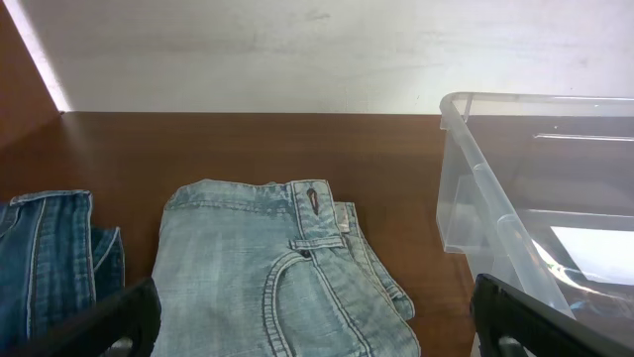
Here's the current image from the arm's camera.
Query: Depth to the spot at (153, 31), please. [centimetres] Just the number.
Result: 56.3
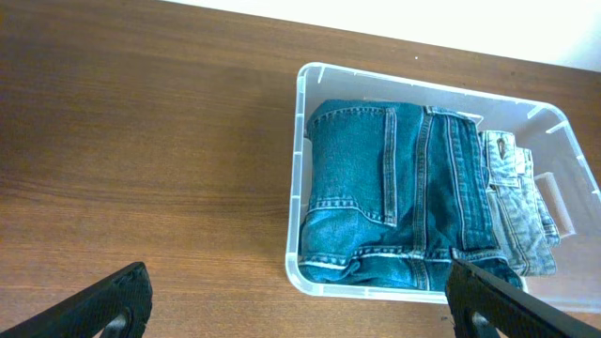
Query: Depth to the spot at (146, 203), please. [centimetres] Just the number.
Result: 40.7
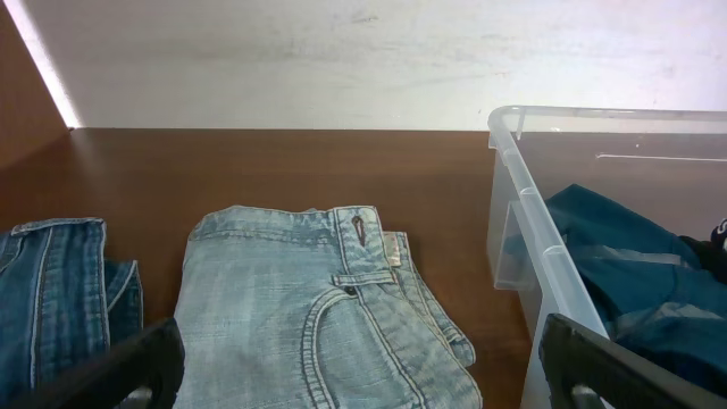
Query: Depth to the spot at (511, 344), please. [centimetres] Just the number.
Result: 28.1
